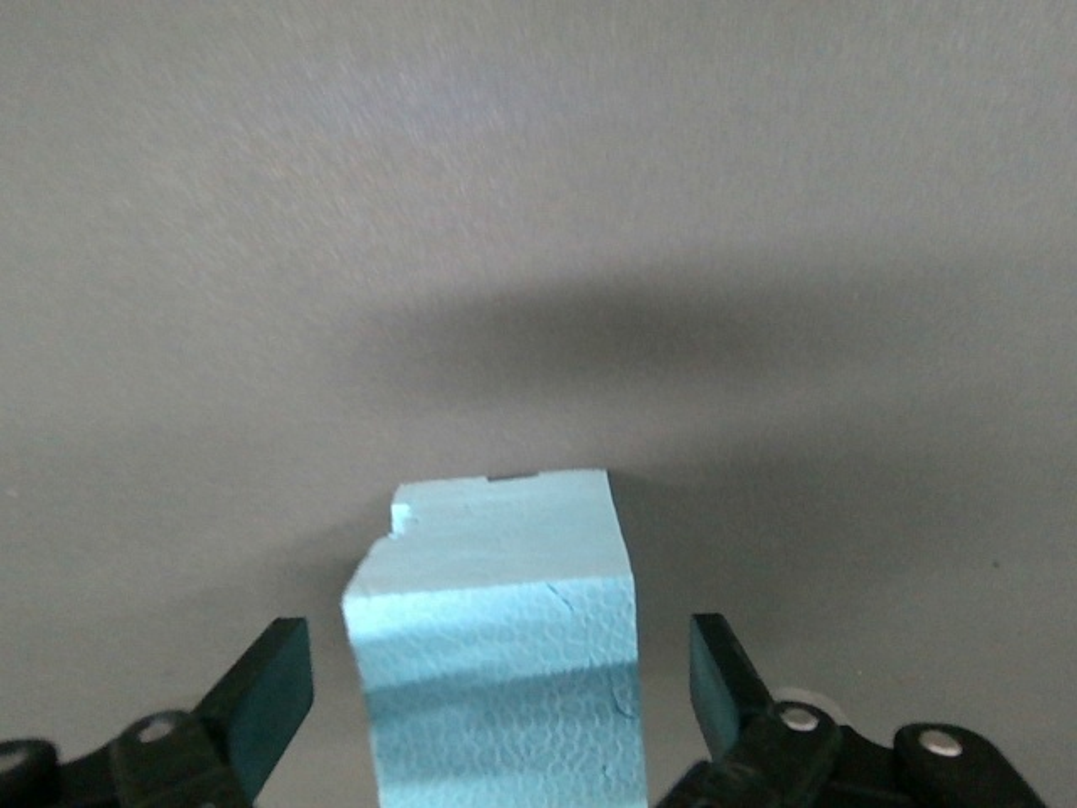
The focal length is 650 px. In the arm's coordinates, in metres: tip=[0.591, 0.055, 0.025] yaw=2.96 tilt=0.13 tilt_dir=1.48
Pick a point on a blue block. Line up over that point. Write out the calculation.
Blue block: pixel (497, 648)
Spot straight below the gripper: (502, 657)
Error right in the image: about 0.001 m
Error up in the image: about 0.026 m
Image right, in the arm's axes = (cos(yaw), sin(yaw)) = (cos(2.96), sin(2.96)) = (-0.984, 0.181)
Image up, in the arm's axes = (-sin(yaw), cos(yaw)) = (-0.181, -0.984)
Move = error right * image right + error up * image up = 0.001 * (-0.984, 0.181) + 0.026 * (-0.181, -0.984) = (-0.006, -0.025) m
New position = tip + move = (0.591, 0.055) + (-0.006, -0.025) = (0.585, 0.030) m
Distance to move = sqrt((-0.006)^2 + (-0.025)^2) = 0.026 m
Lined up to begin with (within 0.02 m)? 0.026 >= 0.02, so no
